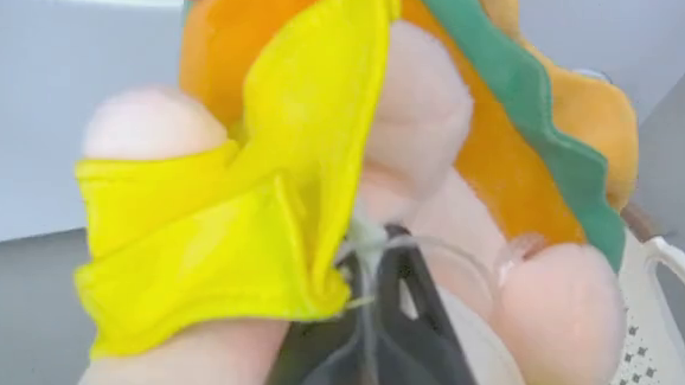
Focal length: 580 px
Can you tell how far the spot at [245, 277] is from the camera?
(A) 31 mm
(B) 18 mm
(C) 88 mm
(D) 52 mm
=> C
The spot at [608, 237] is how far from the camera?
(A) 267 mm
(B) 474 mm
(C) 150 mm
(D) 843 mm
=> C
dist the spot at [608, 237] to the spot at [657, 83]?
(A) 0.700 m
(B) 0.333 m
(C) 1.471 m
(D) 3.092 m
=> B
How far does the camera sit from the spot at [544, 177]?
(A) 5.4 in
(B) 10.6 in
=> A
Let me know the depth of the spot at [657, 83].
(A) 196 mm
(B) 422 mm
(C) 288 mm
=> B
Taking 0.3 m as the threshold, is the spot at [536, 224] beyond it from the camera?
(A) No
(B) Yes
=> A
